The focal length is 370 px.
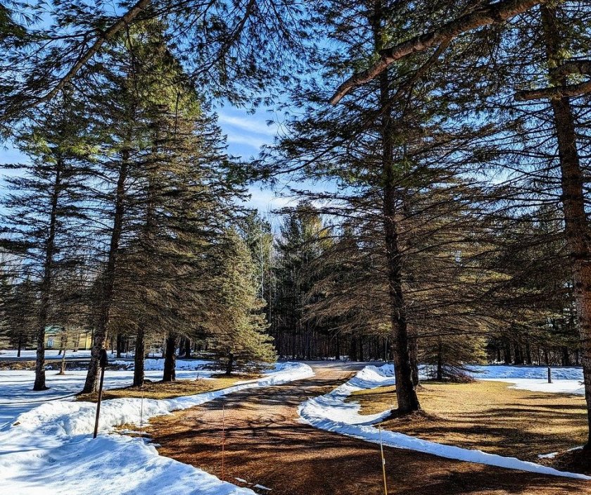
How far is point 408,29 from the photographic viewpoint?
402 cm

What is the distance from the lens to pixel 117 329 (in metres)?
15.0

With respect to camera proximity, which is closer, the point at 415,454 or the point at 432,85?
the point at 432,85

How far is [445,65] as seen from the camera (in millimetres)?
4711

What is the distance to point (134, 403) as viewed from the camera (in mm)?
9945

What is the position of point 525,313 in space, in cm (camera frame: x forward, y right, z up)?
(861, 542, -156)

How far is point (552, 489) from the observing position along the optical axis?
447 cm

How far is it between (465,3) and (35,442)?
376 inches

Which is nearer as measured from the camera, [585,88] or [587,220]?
[585,88]

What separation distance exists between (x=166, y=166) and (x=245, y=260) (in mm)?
9838

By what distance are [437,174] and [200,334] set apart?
17991 millimetres

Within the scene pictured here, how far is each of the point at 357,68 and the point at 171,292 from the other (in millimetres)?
10728

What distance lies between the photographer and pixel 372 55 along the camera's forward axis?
15.6ft

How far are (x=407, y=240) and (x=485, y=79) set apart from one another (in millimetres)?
6061

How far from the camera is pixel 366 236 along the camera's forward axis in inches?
394

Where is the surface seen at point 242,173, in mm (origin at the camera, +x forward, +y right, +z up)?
(5926, -860, 1196)

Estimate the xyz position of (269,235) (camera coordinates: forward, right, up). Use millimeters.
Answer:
(40031, -2809, 1308)

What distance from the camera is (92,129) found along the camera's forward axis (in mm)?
4934

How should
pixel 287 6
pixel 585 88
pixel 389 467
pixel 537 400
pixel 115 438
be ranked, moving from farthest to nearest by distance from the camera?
pixel 537 400
pixel 115 438
pixel 389 467
pixel 287 6
pixel 585 88

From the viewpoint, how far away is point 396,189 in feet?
33.2

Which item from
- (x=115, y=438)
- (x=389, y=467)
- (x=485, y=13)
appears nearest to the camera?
(x=485, y=13)

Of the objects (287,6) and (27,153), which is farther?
(27,153)

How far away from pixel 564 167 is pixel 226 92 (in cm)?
565
